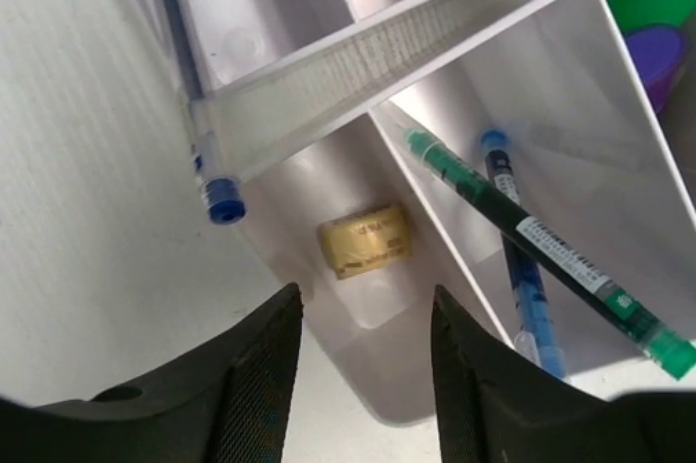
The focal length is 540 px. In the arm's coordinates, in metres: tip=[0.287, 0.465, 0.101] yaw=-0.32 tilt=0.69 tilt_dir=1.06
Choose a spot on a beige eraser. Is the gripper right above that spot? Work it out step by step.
Beige eraser: pixel (364, 241)
Where the gripper would land: (345, 243)
Offset right in the image ≈ 0.007 m
Offset up in the image ≈ 0.000 m
Image right, in the arm's axes = (cos(yaw), sin(yaw)) = (cos(-0.32), sin(-0.32)) = (0.949, -0.315)
Image up, in the arm's axes = (-sin(yaw), cos(yaw)) = (0.315, 0.949)
Move = offset right × image right + offset up × image up = 0.007 × (0.949, -0.315) + 0.000 × (0.315, 0.949) = (0.007, -0.002) m
Goal = tip + move = (0.287, 0.465) + (0.007, -0.002) = (0.294, 0.463) m
Length of the move = √(0.007² + (-0.002)²) = 0.007 m
Lined up (within 0.02 m)? 0.007 < 0.02, so yes
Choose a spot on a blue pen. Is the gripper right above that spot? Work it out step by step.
Blue pen: pixel (518, 263)
Where the gripper would land: (345, 243)
Offset right in the image ≈ 0.050 m
Offset up in the image ≈ 0.004 m
Image right, in the arm's axes = (cos(yaw), sin(yaw)) = (cos(-0.32), sin(-0.32)) = (0.949, -0.315)
Image up, in the arm's axes = (-sin(yaw), cos(yaw)) = (0.315, 0.949)
Move = offset right × image right + offset up × image up = 0.050 × (0.949, -0.315) + 0.004 × (0.315, 0.949) = (0.049, -0.012) m
Goal = tip + move = (0.287, 0.465) + (0.049, -0.012) = (0.336, 0.453) m
Length of the move = √(0.049² + (-0.012)²) = 0.050 m
Lined up (within 0.02 m)? 0.050 ≥ 0.02, so no
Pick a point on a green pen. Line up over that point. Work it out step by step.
Green pen: pixel (553, 250)
Where the gripper would land: (345, 243)
Offset right in the image ≈ 0.054 m
Offset up in the image ≈ 0.013 m
Image right, in the arm's axes = (cos(yaw), sin(yaw)) = (cos(-0.32), sin(-0.32)) = (0.949, -0.315)
Image up, in the arm's axes = (-sin(yaw), cos(yaw)) = (0.315, 0.949)
Move = offset right × image right + offset up × image up = 0.054 × (0.949, -0.315) + 0.013 × (0.315, 0.949) = (0.055, -0.005) m
Goal = tip + move = (0.287, 0.465) + (0.055, -0.005) = (0.342, 0.460) m
Length of the move = √(0.055² + (-0.005)²) = 0.055 m
Lined up to begin with (within 0.02 m)? 0.055 ≥ 0.02, so no
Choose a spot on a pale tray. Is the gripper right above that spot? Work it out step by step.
Pale tray: pixel (430, 21)
Where the gripper would land: (345, 243)
Offset right in the image ≈ 0.013 m
Offset up in the image ≈ 0.070 m
Image right, in the arm's axes = (cos(yaw), sin(yaw)) = (cos(-0.32), sin(-0.32)) = (0.949, -0.315)
Image up, in the arm's axes = (-sin(yaw), cos(yaw)) = (0.315, 0.949)
Move = offset right × image right + offset up × image up = 0.013 × (0.949, -0.315) + 0.070 × (0.315, 0.949) = (0.034, 0.062) m
Goal = tip + move = (0.287, 0.465) + (0.034, 0.062) = (0.321, 0.527) m
Length of the move = √(0.034² + 0.062²) = 0.071 m
Lined up (within 0.02 m)? 0.071 ≥ 0.02, so no
